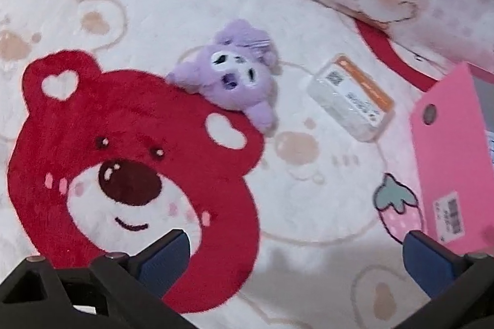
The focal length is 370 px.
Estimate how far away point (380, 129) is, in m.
0.42
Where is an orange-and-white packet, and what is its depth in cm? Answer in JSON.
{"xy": [352, 97], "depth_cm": 38.0}
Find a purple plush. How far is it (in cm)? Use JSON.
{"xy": [235, 74], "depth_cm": 32.9}
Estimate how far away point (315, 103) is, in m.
0.40
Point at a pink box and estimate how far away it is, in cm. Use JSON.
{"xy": [456, 160], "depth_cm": 35.8}
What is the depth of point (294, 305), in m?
0.29
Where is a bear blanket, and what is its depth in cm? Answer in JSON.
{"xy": [132, 160], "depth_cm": 28.6}
